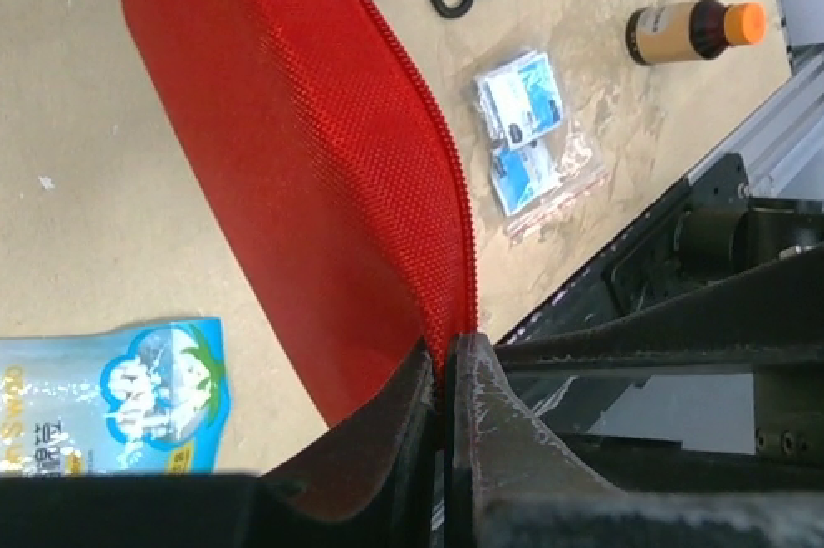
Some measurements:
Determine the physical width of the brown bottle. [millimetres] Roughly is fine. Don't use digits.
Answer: forty-one millimetres
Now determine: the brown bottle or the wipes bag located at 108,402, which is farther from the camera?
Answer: the brown bottle
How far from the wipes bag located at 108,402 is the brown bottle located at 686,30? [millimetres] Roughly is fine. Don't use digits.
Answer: four hundred thirty-one millimetres
